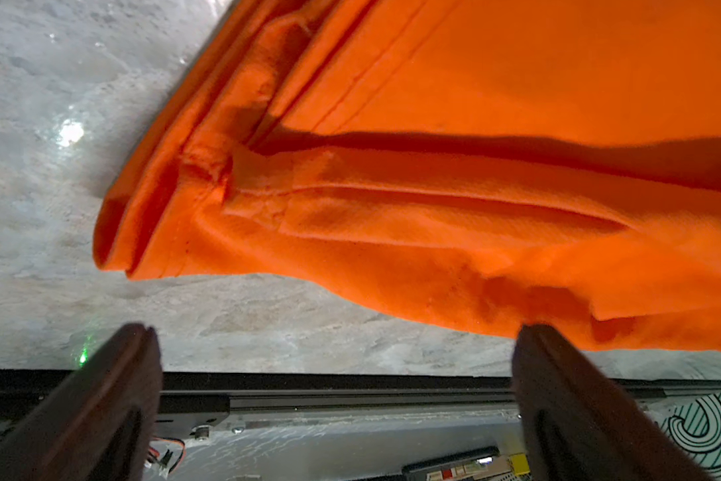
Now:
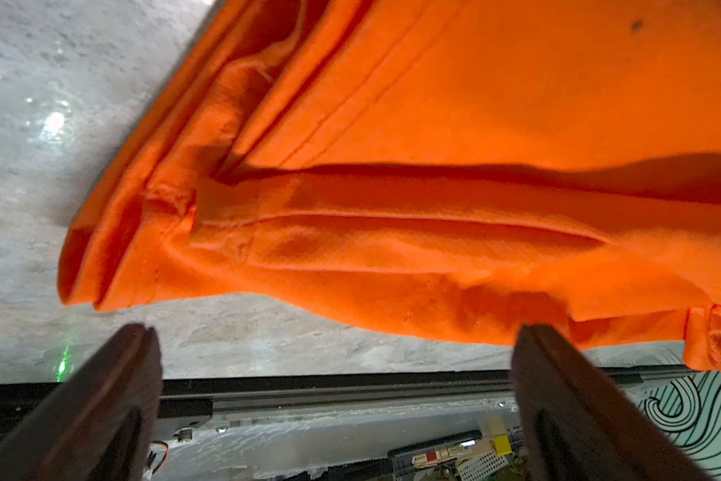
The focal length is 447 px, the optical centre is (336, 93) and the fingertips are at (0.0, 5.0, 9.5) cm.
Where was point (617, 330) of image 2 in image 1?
[641, 332]
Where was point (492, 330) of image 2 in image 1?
[513, 323]
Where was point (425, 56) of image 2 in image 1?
[461, 6]
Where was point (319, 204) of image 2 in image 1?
[350, 177]
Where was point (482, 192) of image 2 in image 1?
[508, 170]
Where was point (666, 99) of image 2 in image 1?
[691, 69]
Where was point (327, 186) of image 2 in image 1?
[358, 159]
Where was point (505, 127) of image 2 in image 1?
[533, 92]
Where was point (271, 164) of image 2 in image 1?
[305, 128]
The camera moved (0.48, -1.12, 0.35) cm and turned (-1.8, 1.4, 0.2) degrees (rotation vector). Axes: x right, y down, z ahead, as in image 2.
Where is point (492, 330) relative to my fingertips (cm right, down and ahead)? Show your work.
Same point in image 1: (513, 323)
Lens distortion: small
Corrected for the turn = (513, 323) rotated by (1.8, -1.4, -0.2) degrees = (499, 303)
Parallax in y = 303 - 330 = -27 px
Pixels from centre = 303 - 93 = 210 px
Depth = (focal length * move down - pixels from centre * move ahead) / parallax = (447 * (-1.12) - 210 * 0.35) / (-27) = (-500.64 - 73.5) / (-27) = -574.14 / (-27) = 21.3 cm
Right of the camera ~ 7.4 cm
Down from the camera ~ 10.6 cm
From the fingertips = (right, down, depth) - fingertips = (7.4, 10.6, 21.3) - (0.0, 5.0, 9.5) = (7.4, 5.6, 11.8) cm
Between the fingers? no
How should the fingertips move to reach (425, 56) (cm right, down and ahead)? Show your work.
Same point in image 1: (461, 6)
Lens distortion: small
Corrected for the turn = (461, 6) rotated by (1.8, -1.4, -0.2) degrees = (450, -8)
Parallax in y = -8 - 56 = -64 px
Pixels from centre = -8 - 93 = -101 px
Depth = (focal length * move down - pixels from centre * move ahead) / parallax = (447 * (-1.12) - (-101) * 0.35) / (-64) = (-500.64 - (-35.35)) / (-64) = -465.29 / (-64) = 7.3 cm
Right of the camera = (x - centre x) * depth / focal length = (425 - 336) * 7.3 / 447 = 1.5 cm
Down from the camera = (y - centre y) * depth / focal length = (56 - 93) * 7.3 / 447 = -0.6 cm
From the fingertips = (right, down, depth) - fingertips = (1.5, -0.6, 7.3) - (0.0, 5.0, 9.5) = (1.5, -5.6, -2.2) cm
Between the fingers? no
